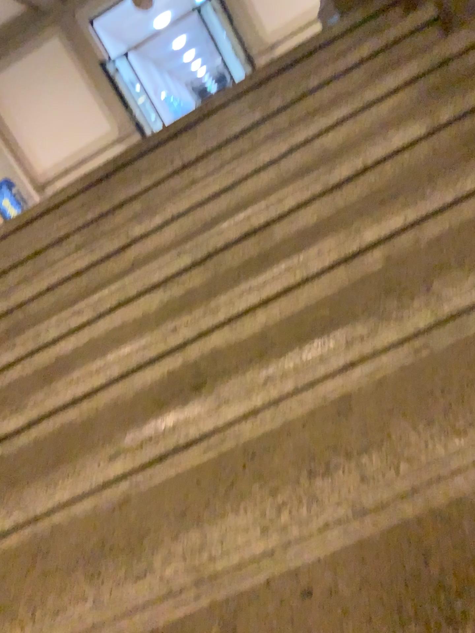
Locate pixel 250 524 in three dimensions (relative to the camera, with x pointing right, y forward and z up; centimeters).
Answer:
(3, 118, -48)

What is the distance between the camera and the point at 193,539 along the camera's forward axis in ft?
3.93

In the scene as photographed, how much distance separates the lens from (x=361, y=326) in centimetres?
137

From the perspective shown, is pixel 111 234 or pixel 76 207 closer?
pixel 111 234

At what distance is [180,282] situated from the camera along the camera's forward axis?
1976 mm

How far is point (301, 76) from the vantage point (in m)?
2.45

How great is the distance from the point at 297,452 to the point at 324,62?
1.90m

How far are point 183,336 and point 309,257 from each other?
49 centimetres

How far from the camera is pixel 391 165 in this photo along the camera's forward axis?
180cm

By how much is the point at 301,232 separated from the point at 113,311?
0.79 metres

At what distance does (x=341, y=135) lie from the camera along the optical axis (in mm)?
2051

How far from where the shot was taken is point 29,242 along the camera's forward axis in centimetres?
267

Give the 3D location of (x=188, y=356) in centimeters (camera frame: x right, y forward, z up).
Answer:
(-16, 174, -15)

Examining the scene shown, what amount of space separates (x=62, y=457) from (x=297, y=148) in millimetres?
1410

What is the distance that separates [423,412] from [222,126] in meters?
1.82

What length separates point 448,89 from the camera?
189cm

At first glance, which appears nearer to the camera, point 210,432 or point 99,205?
point 210,432

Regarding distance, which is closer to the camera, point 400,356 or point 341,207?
point 400,356

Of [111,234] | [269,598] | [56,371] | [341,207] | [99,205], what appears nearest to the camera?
[269,598]

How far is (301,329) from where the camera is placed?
1.53 metres

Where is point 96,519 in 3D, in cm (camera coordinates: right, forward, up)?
(-39, 147, -58)

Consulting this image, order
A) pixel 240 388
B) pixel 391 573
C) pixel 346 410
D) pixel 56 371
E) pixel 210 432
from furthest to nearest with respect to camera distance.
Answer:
pixel 56 371 → pixel 210 432 → pixel 240 388 → pixel 346 410 → pixel 391 573

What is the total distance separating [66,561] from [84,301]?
1.03m
